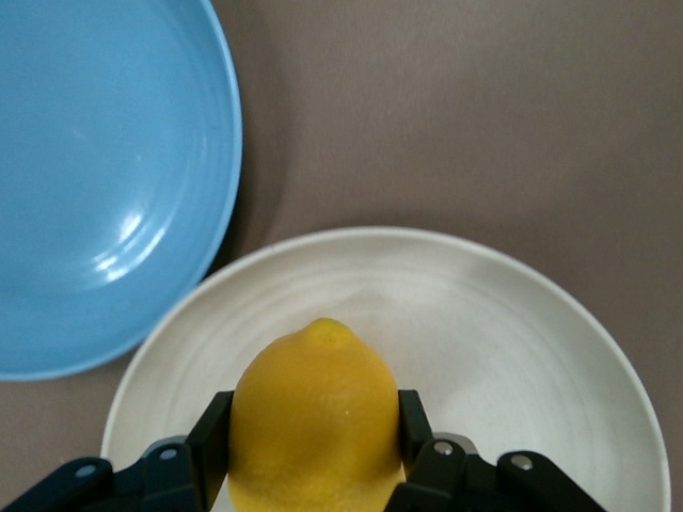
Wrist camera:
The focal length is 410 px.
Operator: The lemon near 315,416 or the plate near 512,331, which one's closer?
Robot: The lemon is closer to the camera.
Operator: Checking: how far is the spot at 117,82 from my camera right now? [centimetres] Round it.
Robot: Roughly 18 centimetres from the viewpoint.
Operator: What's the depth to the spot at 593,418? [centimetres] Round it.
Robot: Its depth is about 16 centimetres.
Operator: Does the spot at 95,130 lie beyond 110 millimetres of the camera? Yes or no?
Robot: yes
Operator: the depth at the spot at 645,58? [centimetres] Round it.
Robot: 17 centimetres, roughly.
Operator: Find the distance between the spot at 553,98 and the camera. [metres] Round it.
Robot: 0.17 metres, roughly.
